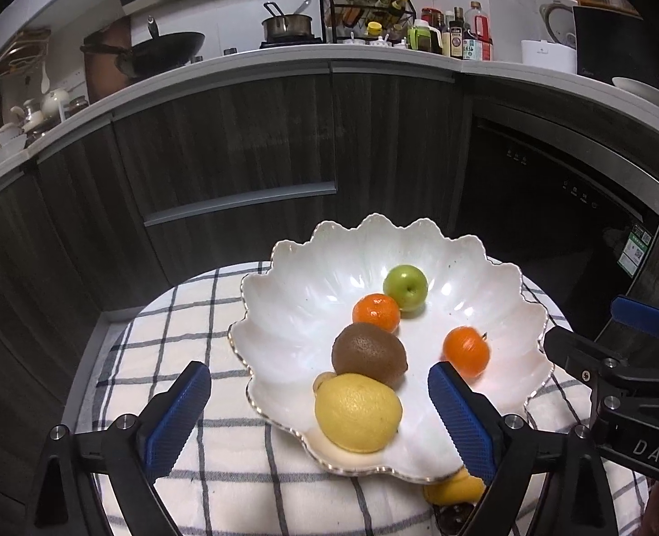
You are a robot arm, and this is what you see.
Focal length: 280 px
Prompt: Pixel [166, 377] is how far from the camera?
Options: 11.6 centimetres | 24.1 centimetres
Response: 24.1 centimetres

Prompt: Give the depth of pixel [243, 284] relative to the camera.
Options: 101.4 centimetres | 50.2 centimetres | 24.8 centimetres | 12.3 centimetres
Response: 24.8 centimetres

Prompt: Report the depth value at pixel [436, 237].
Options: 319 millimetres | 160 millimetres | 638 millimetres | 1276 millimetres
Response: 319 millimetres

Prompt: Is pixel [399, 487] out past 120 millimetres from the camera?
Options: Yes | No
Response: Yes

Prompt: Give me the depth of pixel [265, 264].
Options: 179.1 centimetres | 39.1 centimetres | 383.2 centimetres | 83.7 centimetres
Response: 39.1 centimetres

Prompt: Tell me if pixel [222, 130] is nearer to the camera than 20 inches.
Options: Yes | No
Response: No

